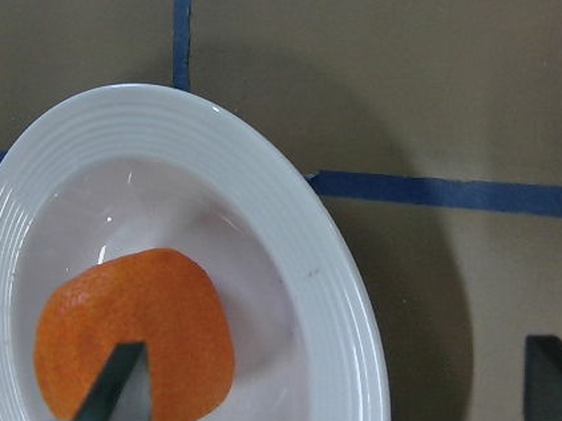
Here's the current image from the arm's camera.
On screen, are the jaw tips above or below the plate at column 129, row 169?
Below
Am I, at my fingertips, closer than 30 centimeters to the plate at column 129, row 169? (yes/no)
Yes
